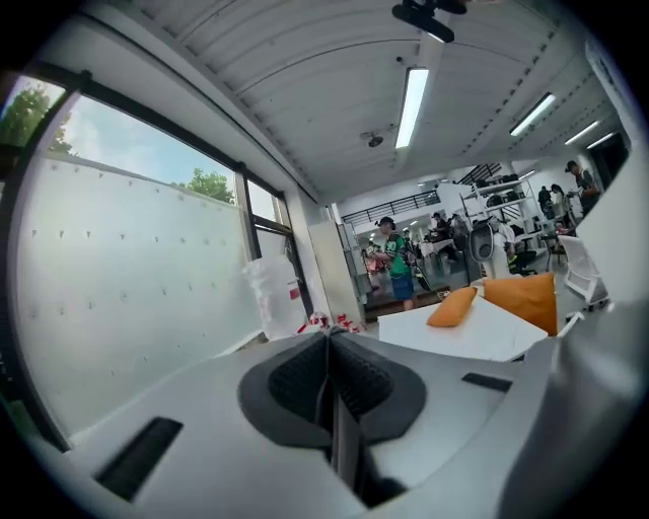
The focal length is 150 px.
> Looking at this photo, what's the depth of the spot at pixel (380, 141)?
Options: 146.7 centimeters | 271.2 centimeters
146.7 centimeters
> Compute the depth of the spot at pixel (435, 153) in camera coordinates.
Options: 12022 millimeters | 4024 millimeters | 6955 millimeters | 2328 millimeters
2328 millimeters
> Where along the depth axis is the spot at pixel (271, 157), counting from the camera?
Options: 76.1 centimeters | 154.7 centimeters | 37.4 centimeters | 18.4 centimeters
154.7 centimeters
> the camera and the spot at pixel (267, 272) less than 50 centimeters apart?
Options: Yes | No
No
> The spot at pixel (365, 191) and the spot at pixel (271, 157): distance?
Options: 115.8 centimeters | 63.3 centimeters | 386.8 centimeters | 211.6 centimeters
211.6 centimeters
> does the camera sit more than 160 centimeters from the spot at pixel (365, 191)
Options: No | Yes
Yes
